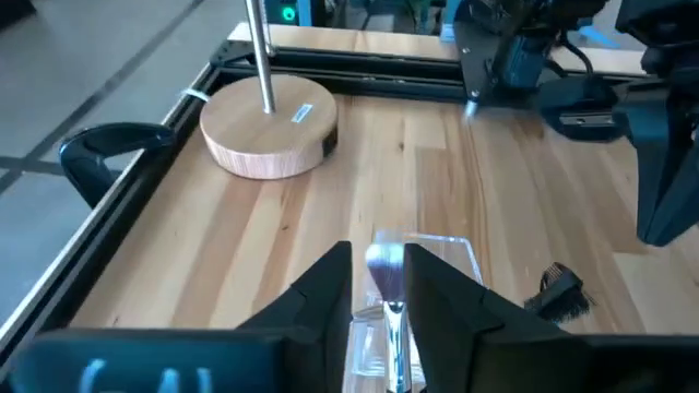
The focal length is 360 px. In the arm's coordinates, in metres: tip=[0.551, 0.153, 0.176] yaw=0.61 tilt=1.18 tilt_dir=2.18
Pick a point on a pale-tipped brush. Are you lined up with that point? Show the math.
Pale-tipped brush: pixel (383, 272)
Going straight down, the gripper lands at: (381, 305)
Gap right in the image ≈ 0.000 m
Gap up in the image ≈ 0.009 m
Image right, in the arm's axes = (cos(yaw), sin(yaw)) = (cos(0.61), sin(0.61)) = (0.820, 0.573)
Image up, in the arm's axes = (-sin(yaw), cos(yaw)) = (-0.573, 0.820)
Move = gap right × image right + gap up × image up = 0.000 × (0.820, 0.573) + 0.009 × (-0.573, 0.820) = (-0.005, 0.007) m
Goal = tip + move = (0.551, 0.153) + (-0.005, 0.007) = (0.546, 0.160) m
Length of the move = √((-0.005)² + 0.007²) = 0.009 m
Lined up (within 0.02 m)? 0.009 < 0.02, so yes
